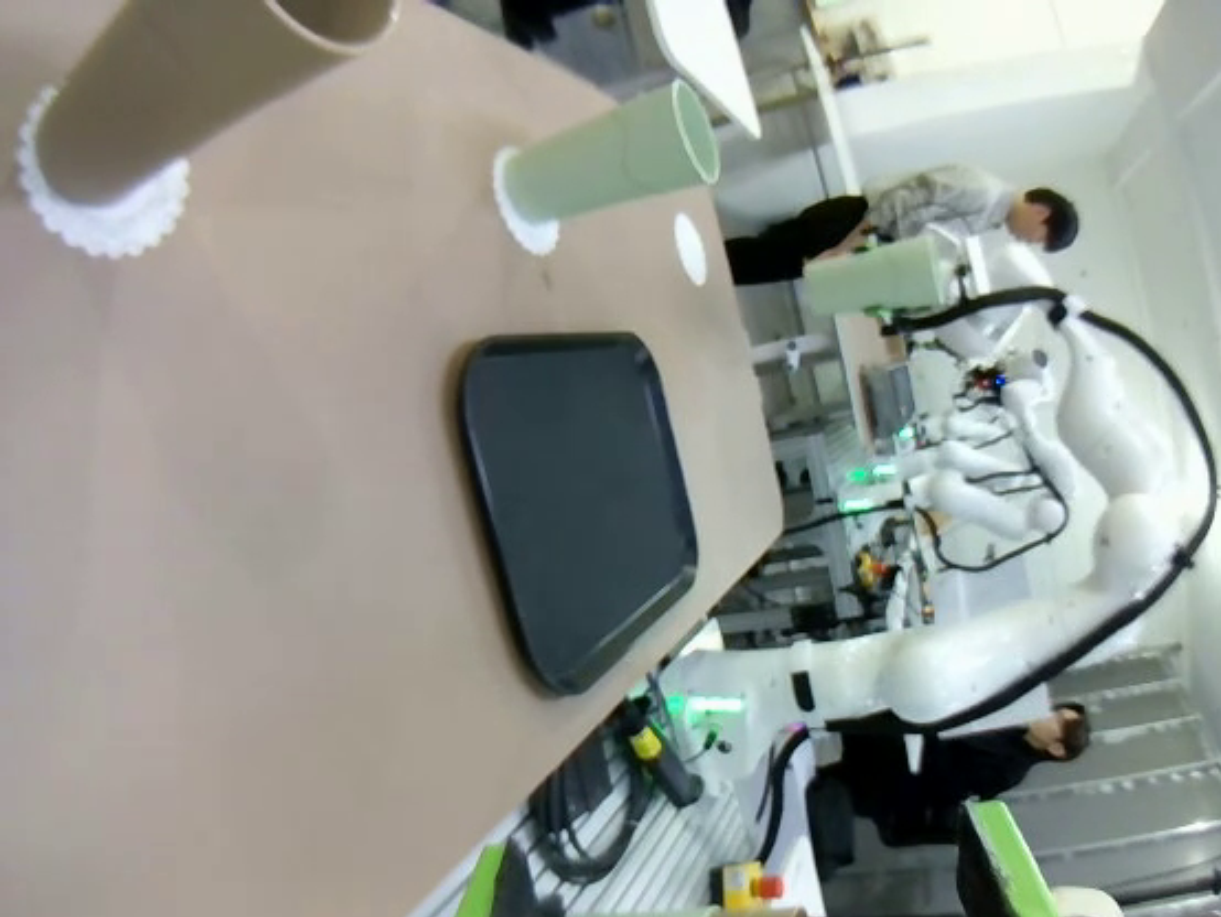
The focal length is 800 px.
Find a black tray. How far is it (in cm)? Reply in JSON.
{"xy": [560, 413], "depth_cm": 63.6}
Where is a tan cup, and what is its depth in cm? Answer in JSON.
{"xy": [173, 71], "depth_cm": 19.8}
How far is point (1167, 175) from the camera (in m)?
3.498
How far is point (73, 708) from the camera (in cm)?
23.7
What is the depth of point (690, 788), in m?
0.993
